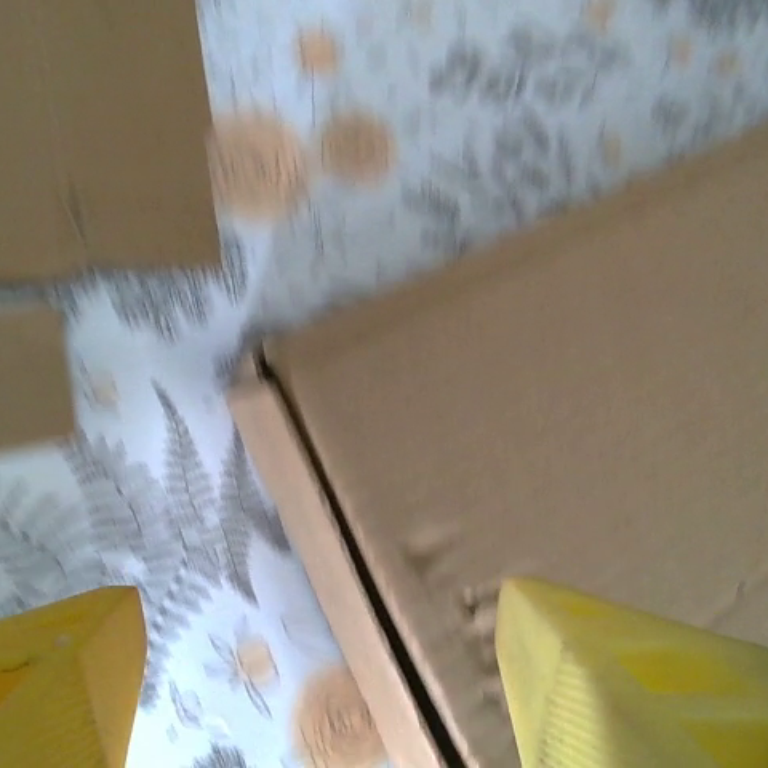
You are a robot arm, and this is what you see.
If I poke the cardboard at [580, 408] on its right side, will it slide toward the centre of the photo?
A) yes B) no
A
In photo terms, if a rope tied to the cardboard at [580, 408] is pulled leftwards, does the cardboard at [580, 408] move toward the centre or away from the centre?
A) away from the centre B) toward the centre
B
